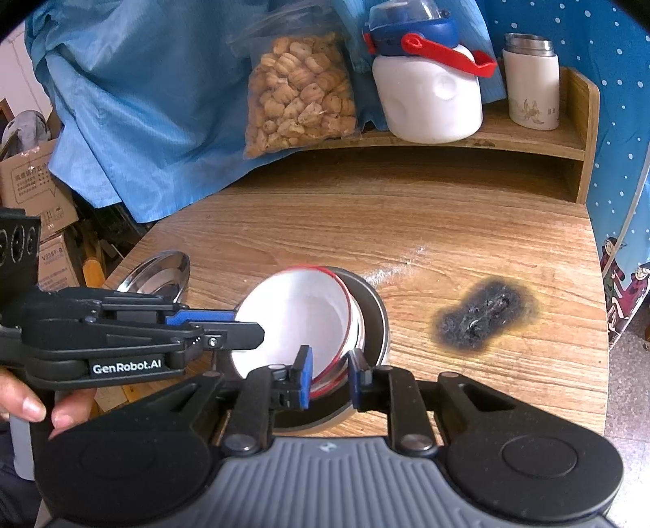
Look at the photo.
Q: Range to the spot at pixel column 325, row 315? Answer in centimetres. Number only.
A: 17.5
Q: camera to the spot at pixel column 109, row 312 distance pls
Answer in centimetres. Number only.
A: 16.1
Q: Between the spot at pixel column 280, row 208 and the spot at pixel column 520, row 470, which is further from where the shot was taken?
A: spot at pixel column 280, row 208
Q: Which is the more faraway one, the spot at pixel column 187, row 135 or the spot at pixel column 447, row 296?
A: spot at pixel column 187, row 135
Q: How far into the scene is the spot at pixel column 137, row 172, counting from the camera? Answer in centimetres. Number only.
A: 48.1
